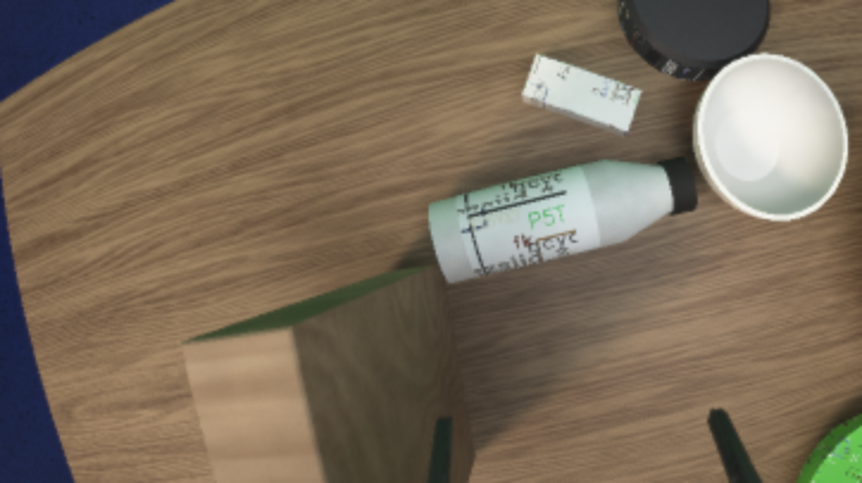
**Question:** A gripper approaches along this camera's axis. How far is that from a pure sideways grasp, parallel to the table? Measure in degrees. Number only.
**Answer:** 79

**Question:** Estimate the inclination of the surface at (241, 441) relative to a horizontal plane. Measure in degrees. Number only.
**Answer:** 0

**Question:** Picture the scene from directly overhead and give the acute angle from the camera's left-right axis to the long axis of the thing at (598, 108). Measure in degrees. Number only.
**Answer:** 19

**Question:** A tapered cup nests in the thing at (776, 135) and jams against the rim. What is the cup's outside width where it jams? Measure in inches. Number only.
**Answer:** 3

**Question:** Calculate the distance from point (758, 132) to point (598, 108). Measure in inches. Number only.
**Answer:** 4

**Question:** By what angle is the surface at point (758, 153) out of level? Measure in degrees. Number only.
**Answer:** 0

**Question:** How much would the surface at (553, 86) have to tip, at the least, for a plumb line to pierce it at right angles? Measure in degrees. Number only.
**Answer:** 0

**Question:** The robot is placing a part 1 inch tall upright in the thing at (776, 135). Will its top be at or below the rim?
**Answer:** yes

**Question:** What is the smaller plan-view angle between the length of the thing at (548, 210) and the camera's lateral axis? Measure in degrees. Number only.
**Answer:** 15

